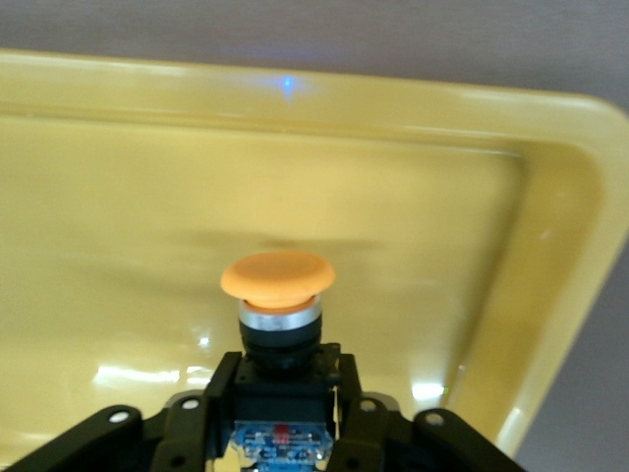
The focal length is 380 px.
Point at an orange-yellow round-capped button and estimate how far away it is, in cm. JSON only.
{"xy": [282, 279], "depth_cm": 12.7}
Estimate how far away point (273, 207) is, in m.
0.166
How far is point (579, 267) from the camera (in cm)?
14.1
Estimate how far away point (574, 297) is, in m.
0.146
